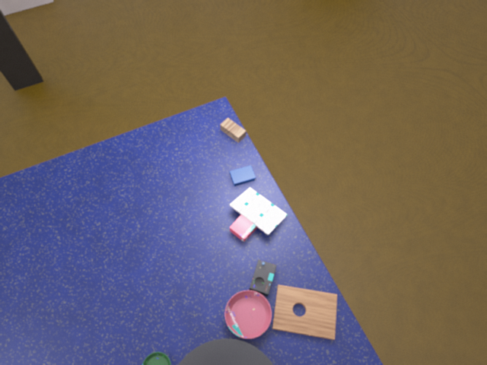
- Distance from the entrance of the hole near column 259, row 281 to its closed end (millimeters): 10 millimetres
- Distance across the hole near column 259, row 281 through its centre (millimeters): 24 millimetres
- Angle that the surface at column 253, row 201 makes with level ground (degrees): 17 degrees
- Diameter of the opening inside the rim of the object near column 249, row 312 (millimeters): 106 millimetres
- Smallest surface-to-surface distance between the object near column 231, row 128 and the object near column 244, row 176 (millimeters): 93 millimetres
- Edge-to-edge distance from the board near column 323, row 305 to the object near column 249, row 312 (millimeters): 10 millimetres
